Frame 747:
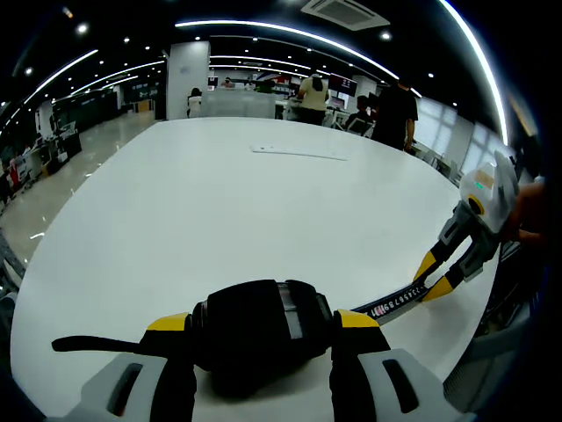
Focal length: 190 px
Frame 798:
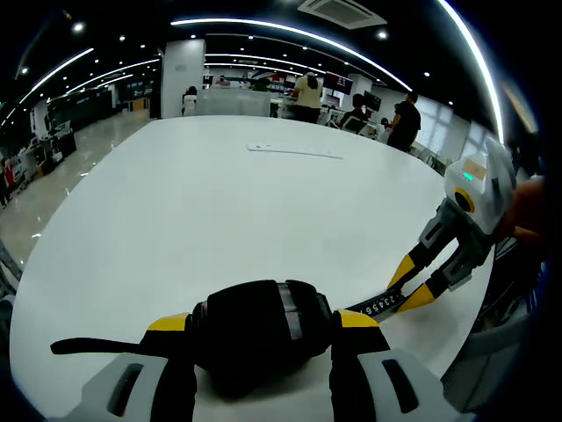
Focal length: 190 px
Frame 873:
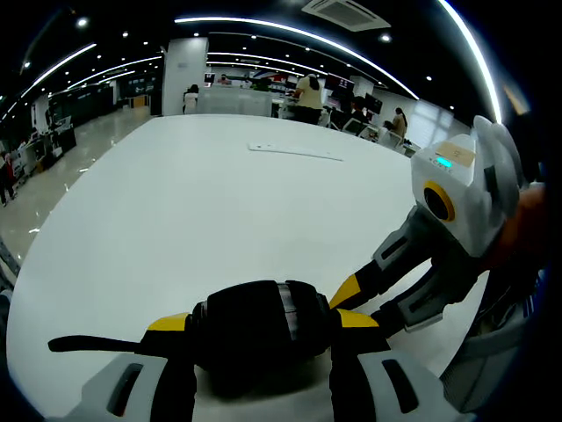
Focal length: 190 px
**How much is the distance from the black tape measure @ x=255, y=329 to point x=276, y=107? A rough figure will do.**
It comes to 3.85 meters.

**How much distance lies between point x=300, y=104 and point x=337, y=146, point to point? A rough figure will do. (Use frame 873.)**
Just about 2.54 meters.

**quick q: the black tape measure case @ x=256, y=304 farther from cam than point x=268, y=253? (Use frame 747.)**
no

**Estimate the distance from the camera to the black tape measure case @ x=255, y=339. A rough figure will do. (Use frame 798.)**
Somewhere near 0.07 meters.

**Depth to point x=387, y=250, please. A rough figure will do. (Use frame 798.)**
Looks like 0.25 meters.

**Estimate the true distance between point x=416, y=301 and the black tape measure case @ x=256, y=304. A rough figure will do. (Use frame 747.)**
Roughly 0.23 meters in a straight line.

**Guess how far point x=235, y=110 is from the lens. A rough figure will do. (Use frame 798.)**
About 0.94 meters.

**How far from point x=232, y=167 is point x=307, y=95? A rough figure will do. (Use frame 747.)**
2.99 meters or so.

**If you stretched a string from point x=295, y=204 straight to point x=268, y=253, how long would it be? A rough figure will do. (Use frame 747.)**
Just about 0.11 meters.

